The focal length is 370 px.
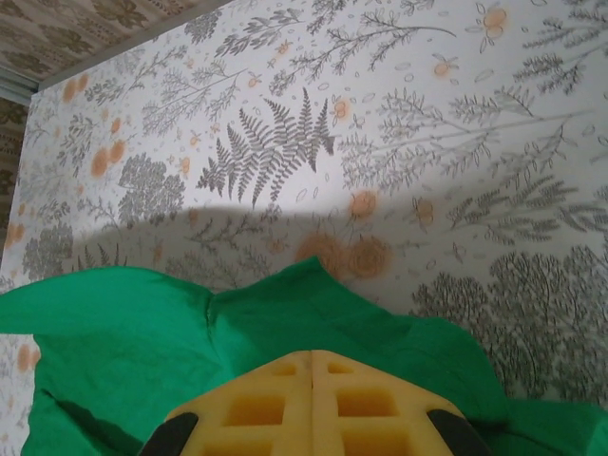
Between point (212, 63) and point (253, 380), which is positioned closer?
point (253, 380)

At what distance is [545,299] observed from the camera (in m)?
0.202

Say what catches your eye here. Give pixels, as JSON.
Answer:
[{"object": "green t-shirt", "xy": [285, 313]}]

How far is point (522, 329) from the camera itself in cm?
20.6

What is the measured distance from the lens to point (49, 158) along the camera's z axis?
1.893 ft

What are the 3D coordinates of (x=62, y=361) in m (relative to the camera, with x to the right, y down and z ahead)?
(-0.304, 0.166, 0.456)

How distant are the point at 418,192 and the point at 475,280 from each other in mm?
67

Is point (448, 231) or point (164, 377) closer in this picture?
point (448, 231)

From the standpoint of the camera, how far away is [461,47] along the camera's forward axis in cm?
24.8

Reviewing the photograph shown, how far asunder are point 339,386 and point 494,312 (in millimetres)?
177

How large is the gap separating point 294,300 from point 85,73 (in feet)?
1.698

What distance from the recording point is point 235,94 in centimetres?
36.3

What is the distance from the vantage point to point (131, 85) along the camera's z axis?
0.473 m

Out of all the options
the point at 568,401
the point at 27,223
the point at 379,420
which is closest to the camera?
the point at 379,420

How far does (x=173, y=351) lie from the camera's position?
0.351m

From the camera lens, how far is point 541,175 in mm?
212

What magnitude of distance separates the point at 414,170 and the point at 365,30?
126 mm

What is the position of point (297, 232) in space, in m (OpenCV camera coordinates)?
(-0.007, 0.004, 0.299)
